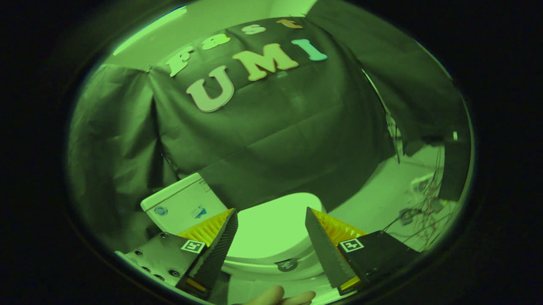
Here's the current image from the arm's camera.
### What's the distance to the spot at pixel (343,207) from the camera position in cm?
Approximately 78.0 cm.

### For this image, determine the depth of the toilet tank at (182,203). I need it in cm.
Approximately 40.5 cm.

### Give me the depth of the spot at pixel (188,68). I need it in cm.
Approximately 63.8 cm.

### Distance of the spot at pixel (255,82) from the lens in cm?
Approximately 68.2 cm.

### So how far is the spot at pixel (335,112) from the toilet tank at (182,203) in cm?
Approximately 92.2 cm.

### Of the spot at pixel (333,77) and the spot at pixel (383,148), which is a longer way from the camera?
The spot at pixel (383,148).

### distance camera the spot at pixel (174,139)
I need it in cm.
Approximately 72.3 cm.

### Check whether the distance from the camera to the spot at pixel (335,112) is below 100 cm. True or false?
True.

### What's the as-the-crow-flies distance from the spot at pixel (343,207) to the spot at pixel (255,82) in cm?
Approximately 104.1 cm.

